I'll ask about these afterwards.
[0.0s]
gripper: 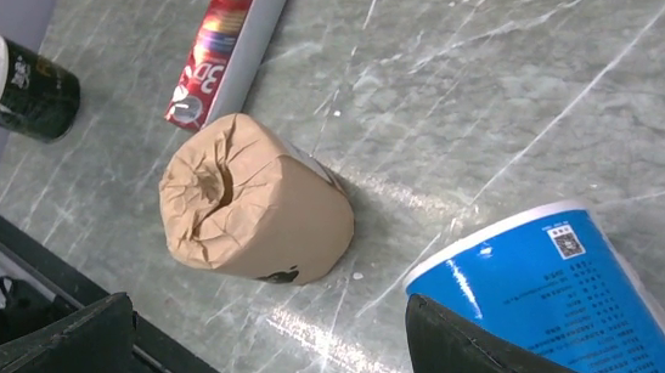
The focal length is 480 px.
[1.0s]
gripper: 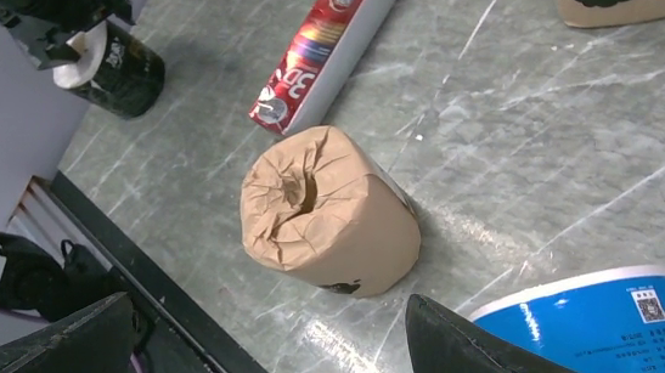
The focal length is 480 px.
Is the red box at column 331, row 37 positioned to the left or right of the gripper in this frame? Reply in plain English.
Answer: Aligning the TCP with the red box at column 331, row 37 requires a shift to the right.
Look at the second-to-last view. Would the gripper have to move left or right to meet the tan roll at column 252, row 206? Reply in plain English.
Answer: Relative to the gripper, the tan roll at column 252, row 206 is on the left.
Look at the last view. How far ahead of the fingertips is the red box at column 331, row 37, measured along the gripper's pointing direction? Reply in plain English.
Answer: The forward distance from the fingertips along the approach axis to the red box at column 331, row 37 is 14.1 inches.
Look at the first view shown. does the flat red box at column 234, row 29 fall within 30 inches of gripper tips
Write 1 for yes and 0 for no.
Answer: 1
